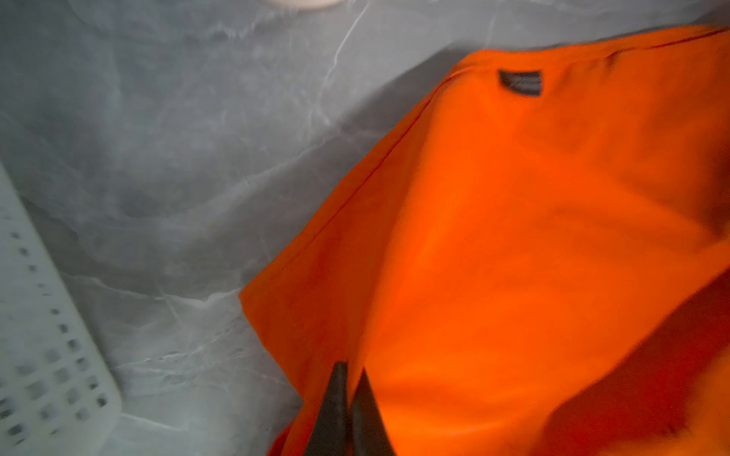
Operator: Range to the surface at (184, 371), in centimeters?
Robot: 16.1
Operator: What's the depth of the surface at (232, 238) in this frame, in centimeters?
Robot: 16.0
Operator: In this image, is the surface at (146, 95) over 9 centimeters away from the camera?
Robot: Yep.
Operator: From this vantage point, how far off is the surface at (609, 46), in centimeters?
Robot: 16.0
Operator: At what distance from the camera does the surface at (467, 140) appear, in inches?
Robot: 5.8
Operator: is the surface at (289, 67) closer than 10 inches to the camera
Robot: Yep.
